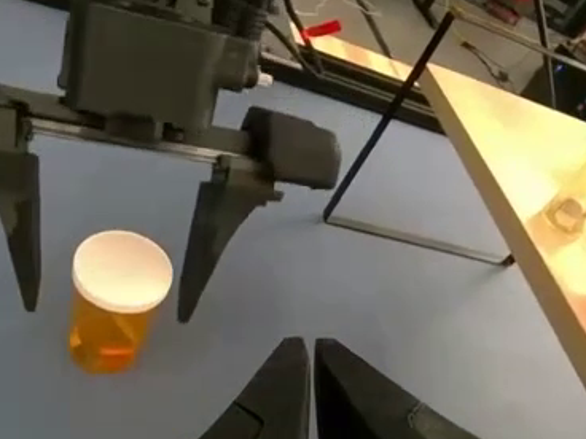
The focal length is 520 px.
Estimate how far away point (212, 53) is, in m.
0.16
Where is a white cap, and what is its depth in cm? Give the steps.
Position in the image: (123, 272)
Edges: (72, 271), (172, 271)
Size in pixels = 172 − 72 = 100 px
Actual size ≈ 4.4 cm
Depth = focal length × actual size ÷ size in pixels = 520 × 4.4 ÷ 100 = 22.9 cm
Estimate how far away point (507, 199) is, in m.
0.25
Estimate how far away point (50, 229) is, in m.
0.32
